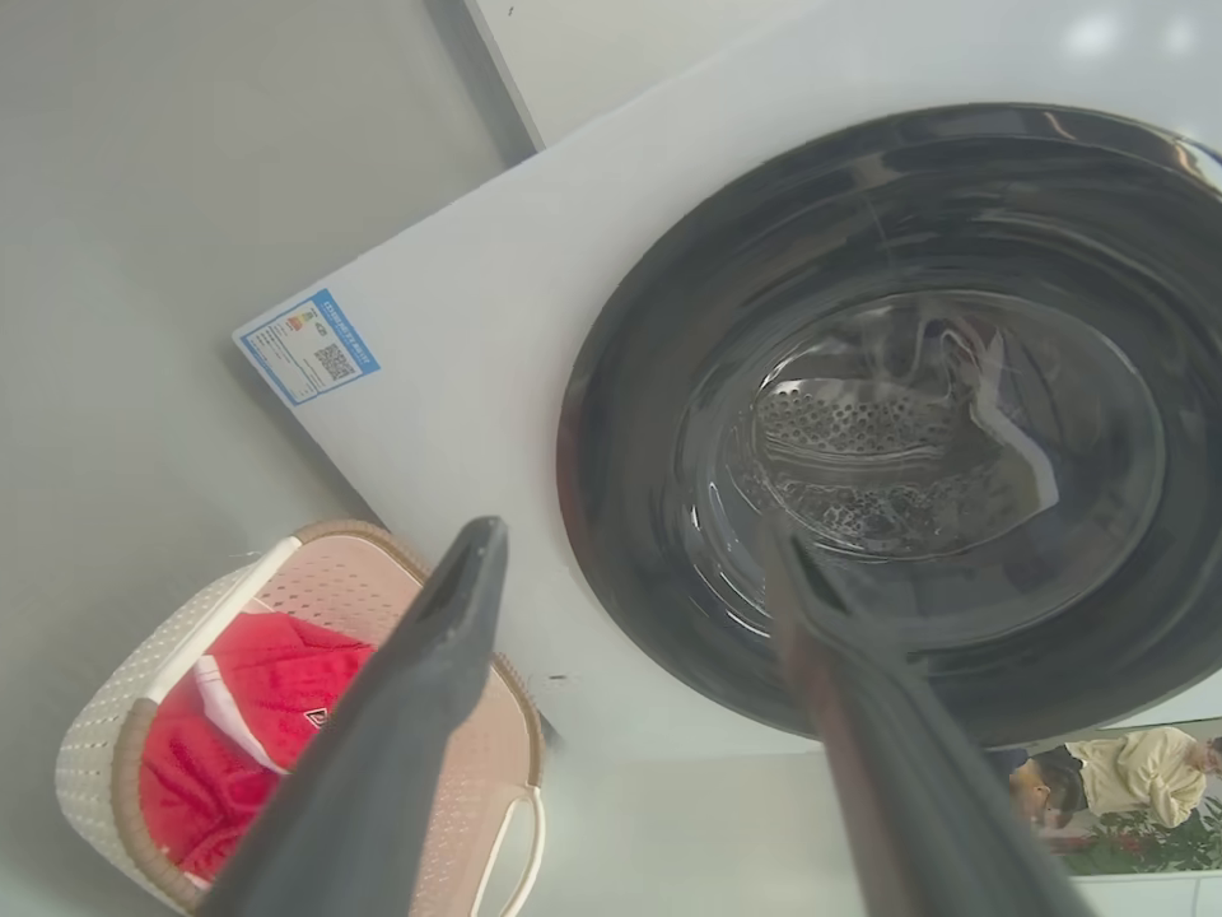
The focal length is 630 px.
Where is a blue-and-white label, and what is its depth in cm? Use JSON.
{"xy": [312, 354], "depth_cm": 48.2}
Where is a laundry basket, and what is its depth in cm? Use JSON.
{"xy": [340, 577], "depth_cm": 46.0}
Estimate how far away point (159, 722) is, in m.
0.371
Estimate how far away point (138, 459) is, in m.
0.436
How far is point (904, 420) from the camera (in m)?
0.437
